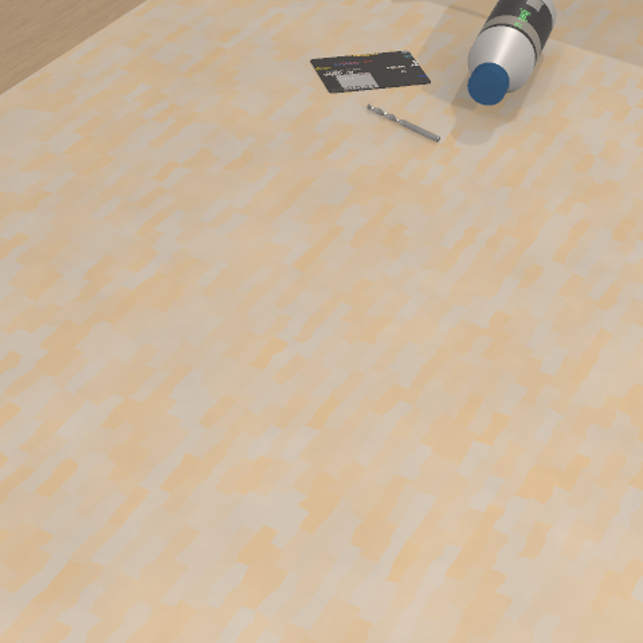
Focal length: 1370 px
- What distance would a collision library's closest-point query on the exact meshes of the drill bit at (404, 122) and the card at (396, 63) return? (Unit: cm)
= 2.7
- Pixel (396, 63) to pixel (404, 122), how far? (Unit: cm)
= 9.6
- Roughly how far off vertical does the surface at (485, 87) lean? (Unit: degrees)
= 0
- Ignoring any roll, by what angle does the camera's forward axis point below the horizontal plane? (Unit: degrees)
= 39
